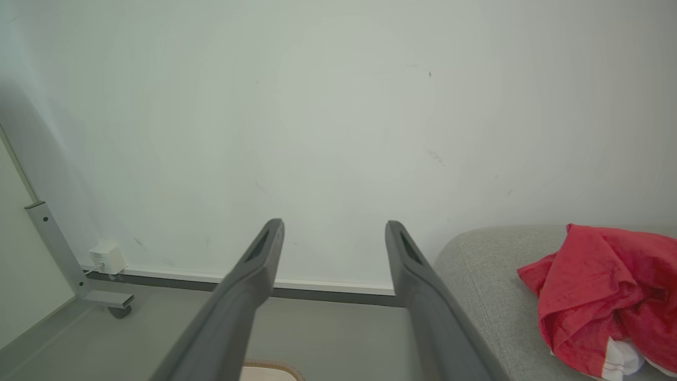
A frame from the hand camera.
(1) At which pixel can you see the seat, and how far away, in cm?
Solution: 475,264, 38 centimeters
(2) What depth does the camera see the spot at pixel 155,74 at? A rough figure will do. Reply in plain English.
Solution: The estimated depth of the spot at pixel 155,74 from the camera is 60 centimeters.
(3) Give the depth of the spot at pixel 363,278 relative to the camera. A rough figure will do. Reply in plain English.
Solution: The distance from the camera to the spot at pixel 363,278 is 74 centimeters.
